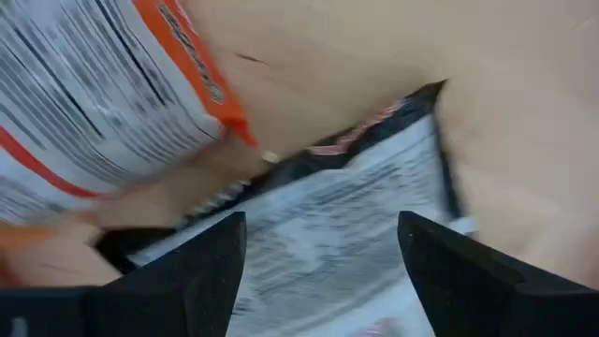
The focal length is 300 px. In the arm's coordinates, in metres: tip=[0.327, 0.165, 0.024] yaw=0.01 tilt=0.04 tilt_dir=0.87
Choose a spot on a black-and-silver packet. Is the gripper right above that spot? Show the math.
Black-and-silver packet: at (346, 225)
Going straight down, the gripper lands at: (321, 195)
Offset right in the picture ≈ 0.013 m
Offset up in the picture ≈ -0.015 m
Picture right, in the arm's axes = (cos(yaw), sin(yaw)) = (cos(0.01), sin(0.01)) = (1.000, 0.010)
Picture up, in the arm's axes = (-sin(yaw), cos(yaw)) = (-0.010, 1.000)
Move = offset right × picture right + offset up × picture up = 0.013 × (1.000, 0.010) + (-0.015) × (-0.010, 1.000) = (0.013, -0.015) m
New position = tip + move = (0.327, 0.165) + (0.013, -0.015) = (0.340, 0.150) m
Length of the move = √(0.013² + (-0.015)²) = 0.01985 m
Lined up (within 0.02 m)? 0.01985 < 0.02, so yes
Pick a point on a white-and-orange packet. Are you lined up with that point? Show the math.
White-and-orange packet: at (103, 103)
Going straight down, the gripper lands at: (321, 195)
Offset right in the picture ≈ -0.072 m
Offset up in the picture ≈ 0.042 m
Picture right, in the arm's axes = (cos(yaw), sin(yaw)) = (cos(0.01), sin(0.01)) = (1.000, 0.010)
Picture up, in the arm's axes = (-sin(yaw), cos(yaw)) = (-0.010, 1.000)
Move = offset right × picture right + offset up × picture up = -0.072 × (1.000, 0.010) + 0.042 × (-0.010, 1.000) = (-0.072, 0.041) m
New position = tip + move = (0.327, 0.165) + (-0.072, 0.041) = (0.255, 0.206) m
Length of the move = √((-0.072)² + 0.041²) = 0.083 m
Lined up (within 0.02 m)? 0.083 ≥ 0.02, so no
